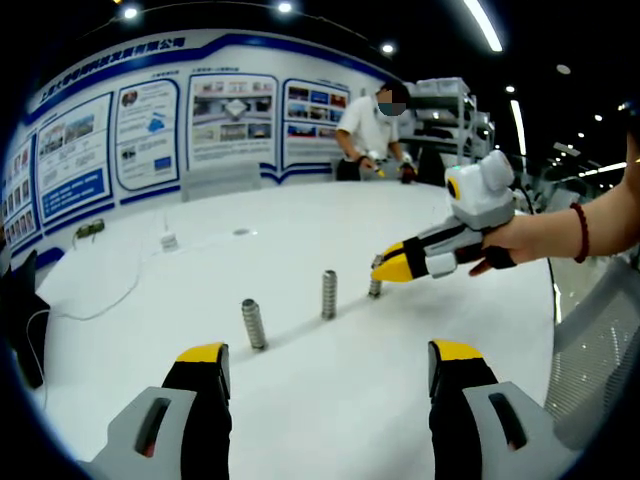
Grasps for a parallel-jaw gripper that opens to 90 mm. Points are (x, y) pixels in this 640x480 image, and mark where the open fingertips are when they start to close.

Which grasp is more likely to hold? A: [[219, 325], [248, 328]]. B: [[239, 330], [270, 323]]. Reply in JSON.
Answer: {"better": "B", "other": "finger_hits_object"}

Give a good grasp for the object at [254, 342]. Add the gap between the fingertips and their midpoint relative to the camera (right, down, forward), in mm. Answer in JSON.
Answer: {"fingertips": [[237, 328], [273, 327]], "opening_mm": 34, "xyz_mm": [-63, 75, 175]}

